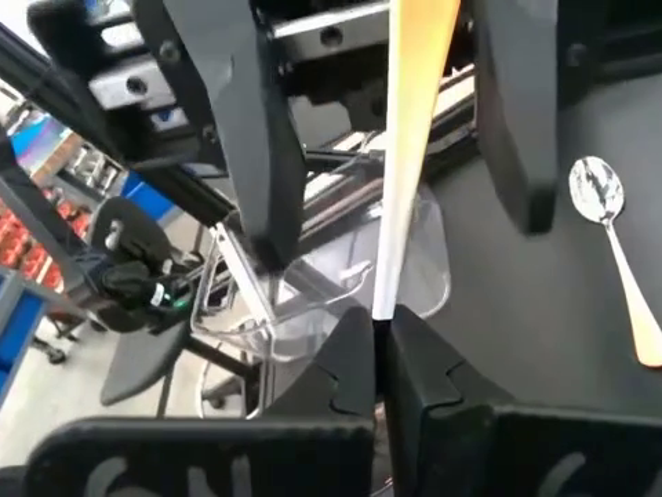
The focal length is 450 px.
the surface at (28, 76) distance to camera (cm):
37.8
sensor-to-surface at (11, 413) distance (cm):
299.5
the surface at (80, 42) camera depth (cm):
13.2
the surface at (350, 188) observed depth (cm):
57.4
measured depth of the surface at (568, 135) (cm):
42.4
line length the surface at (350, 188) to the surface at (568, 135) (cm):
25.2
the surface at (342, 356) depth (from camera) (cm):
7.5
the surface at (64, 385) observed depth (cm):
272.5
